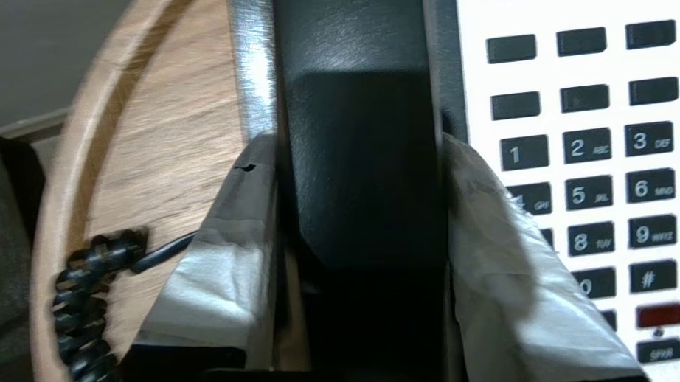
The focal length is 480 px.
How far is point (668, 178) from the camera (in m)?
0.152
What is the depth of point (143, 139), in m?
0.203
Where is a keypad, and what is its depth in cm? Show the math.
Position in the image: (587, 189)
Edges: (565, 195), (612, 189)
Size in pixels = √((612 − 565)² + (195 − 189)²) = 47 px
Physical size ≈ 1.5 cm
Depth = focal length × physical size / size in pixels = 480 × 1.5 / 47 = 15.3 cm
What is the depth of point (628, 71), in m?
0.148
